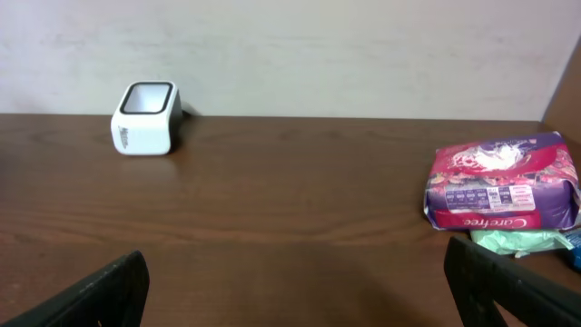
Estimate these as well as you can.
**Question:** L/R offset to the pale green packet seen at column 513, row 241 from the tips?
**Answer:** 22.9 centimeters right.

**Question:** How far away is the white barcode scanner seen at column 145, row 118 from the hand's fingertips?
**Answer:** Around 41.4 centimeters.

**Question:** The pale green packet seen at column 513, row 241 — how far ahead of the fingertips along the approach axis?
**Answer:** Around 16.7 centimeters.

